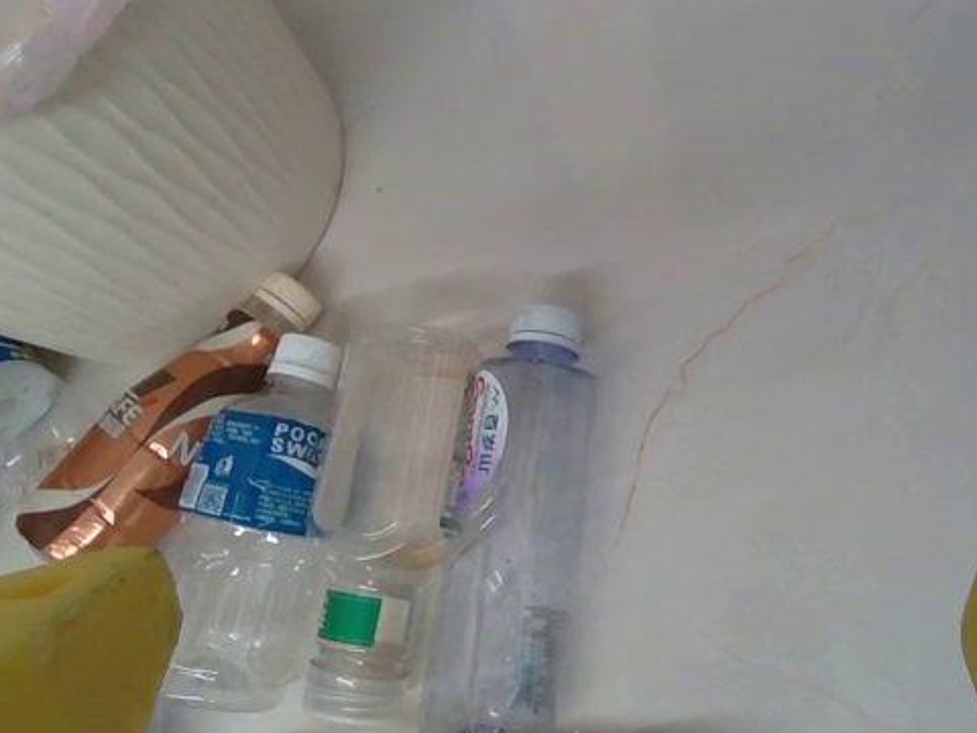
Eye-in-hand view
Which border of the frame, right or left, lies furthest from the blue-labelled bottle @ x=257, y=522? Answer: right
If you removed whichever of the bluish bottle @ x=511, y=532 or the green-labelled bottle @ x=363, y=619 is further left in the image, which would remain? Answer: the bluish bottle
Which sideways error, left or right from the camera's view, does the brown-labelled bottle @ x=135, y=440 have when the gripper is the reference? Answer: left
In this photo, which edge of the green-labelled bottle @ x=363, y=619 faces toward the bluish bottle @ x=511, y=532: left or right? Answer: right
